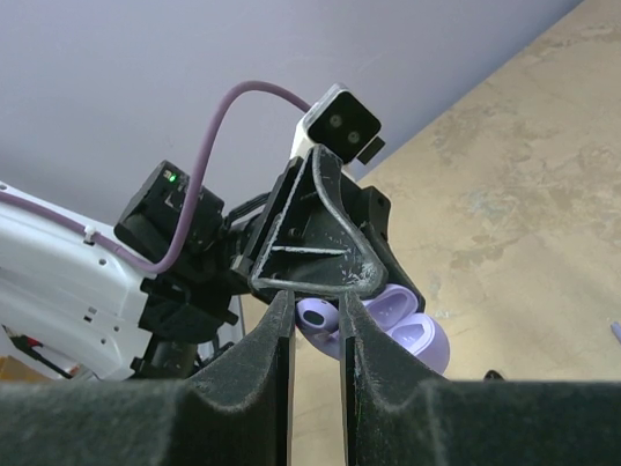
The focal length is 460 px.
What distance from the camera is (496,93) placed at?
2.125 feet

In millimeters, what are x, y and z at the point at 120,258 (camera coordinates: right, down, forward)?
(-149, 20, 359)

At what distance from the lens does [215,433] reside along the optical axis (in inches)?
1.84

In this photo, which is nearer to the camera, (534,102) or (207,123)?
(534,102)

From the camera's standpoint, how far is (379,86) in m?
0.70

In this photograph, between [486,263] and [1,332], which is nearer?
[486,263]

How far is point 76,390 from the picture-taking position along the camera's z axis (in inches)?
1.37

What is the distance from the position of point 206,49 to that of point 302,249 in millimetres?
489

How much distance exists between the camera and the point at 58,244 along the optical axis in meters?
0.35

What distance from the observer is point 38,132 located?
64.6 cm

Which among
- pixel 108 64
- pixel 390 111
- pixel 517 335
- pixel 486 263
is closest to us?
pixel 517 335

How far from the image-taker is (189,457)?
0.04m

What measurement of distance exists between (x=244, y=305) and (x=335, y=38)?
1.378 ft

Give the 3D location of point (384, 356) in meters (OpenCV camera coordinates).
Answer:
(0.015, 0.024, 0.089)

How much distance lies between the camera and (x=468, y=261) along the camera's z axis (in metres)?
0.48

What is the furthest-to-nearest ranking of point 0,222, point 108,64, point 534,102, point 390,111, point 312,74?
point 390,111
point 312,74
point 108,64
point 534,102
point 0,222

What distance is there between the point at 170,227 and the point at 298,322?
0.656 feet

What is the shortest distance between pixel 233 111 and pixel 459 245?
0.39 metres

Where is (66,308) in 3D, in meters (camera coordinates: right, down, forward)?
(-0.230, 0.071, 0.428)

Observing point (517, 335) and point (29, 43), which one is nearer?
point (517, 335)

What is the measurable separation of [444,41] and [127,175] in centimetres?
52.2

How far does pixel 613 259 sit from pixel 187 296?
0.36 meters

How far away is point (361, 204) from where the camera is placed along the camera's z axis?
30.2cm
